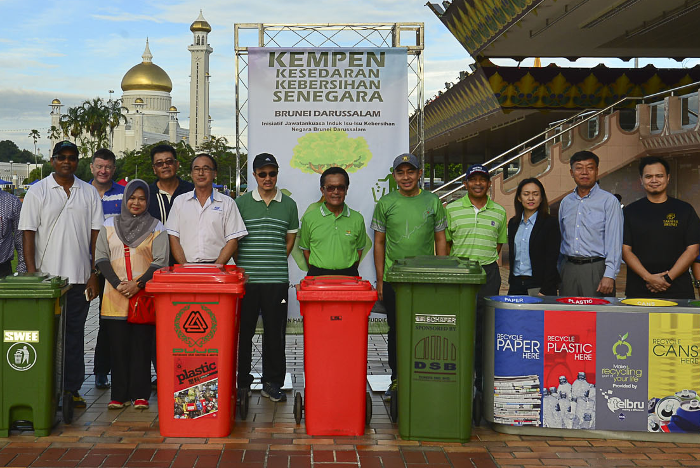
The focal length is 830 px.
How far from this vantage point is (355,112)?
316 inches

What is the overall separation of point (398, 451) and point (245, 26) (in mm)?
4705

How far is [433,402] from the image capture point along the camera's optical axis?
214 inches

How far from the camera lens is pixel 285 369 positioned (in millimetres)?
7149

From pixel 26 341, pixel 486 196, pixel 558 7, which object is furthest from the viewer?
pixel 558 7

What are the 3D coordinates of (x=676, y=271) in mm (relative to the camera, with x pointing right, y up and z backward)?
(2327, -266, -6052)

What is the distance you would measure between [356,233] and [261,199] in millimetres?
813

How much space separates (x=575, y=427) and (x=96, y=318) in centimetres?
743

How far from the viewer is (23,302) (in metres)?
5.29

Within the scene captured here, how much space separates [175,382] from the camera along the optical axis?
17.8 feet

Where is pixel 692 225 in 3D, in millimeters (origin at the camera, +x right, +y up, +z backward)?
(2449, 61, -6078)

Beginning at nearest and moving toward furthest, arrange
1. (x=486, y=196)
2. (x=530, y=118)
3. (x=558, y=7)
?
(x=486, y=196), (x=558, y=7), (x=530, y=118)

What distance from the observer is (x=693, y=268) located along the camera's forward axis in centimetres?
624

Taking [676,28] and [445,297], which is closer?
[445,297]

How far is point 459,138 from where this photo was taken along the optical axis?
3503cm

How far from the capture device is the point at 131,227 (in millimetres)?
6151

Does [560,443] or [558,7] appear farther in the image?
[558,7]

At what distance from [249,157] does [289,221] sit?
1.77 meters

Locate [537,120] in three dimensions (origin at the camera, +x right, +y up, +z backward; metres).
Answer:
(6.49, 3.93, -29.10)

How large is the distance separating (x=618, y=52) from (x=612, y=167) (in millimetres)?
8075

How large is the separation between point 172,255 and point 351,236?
1360mm

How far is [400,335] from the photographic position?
5.41 metres
